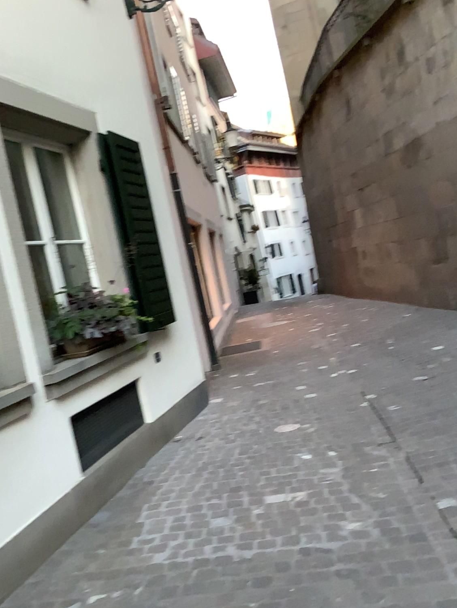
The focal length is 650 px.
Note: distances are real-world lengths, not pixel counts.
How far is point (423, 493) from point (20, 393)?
214 cm

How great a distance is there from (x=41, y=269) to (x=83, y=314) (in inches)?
16.1

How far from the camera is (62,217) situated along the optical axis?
449cm

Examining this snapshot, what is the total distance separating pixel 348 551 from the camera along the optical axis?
2.87 metres

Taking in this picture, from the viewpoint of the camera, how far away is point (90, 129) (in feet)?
16.0

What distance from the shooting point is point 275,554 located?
2.94 meters

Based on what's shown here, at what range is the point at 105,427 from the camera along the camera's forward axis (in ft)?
14.2

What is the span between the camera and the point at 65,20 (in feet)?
16.0

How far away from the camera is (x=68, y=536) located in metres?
3.47

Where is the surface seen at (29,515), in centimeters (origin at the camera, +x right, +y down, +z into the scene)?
(-101, 107, 326)

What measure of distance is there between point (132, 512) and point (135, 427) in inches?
44.5

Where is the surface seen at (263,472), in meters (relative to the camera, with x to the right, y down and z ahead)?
(0.21, 1.05, 4.03)

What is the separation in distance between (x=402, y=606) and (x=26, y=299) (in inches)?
100

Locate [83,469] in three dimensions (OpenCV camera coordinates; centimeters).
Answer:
(-88, 101, 392)

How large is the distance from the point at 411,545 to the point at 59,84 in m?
3.66

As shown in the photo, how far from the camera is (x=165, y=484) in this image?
13.3ft

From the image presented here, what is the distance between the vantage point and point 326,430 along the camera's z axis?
4699 mm
